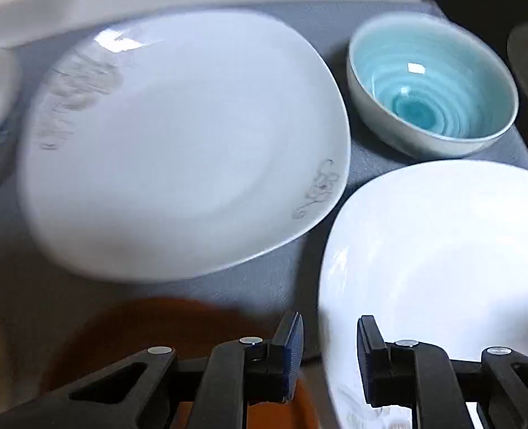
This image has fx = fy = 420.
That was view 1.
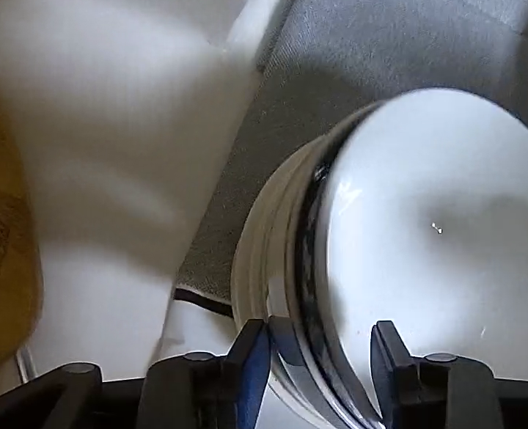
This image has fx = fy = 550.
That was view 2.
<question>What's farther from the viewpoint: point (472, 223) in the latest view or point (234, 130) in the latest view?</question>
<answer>Point (234, 130) in the latest view.</answer>
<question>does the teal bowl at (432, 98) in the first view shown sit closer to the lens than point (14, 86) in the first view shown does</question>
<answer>No.</answer>
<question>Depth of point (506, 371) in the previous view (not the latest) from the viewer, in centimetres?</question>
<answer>7.6 cm.</answer>
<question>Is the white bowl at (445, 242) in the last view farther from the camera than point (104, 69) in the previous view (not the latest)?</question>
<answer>No.</answer>
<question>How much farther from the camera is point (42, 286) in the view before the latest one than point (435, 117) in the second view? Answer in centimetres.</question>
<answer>7.6 cm.</answer>
